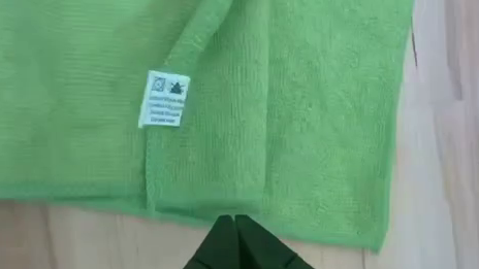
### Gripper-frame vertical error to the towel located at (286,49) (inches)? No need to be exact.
Go 2 inches up.

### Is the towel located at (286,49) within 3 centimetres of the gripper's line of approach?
no

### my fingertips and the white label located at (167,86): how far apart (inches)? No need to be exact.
3 inches in a straight line.

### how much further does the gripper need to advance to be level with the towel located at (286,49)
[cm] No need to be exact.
The towel located at (286,49) is 7 centimetres ahead.

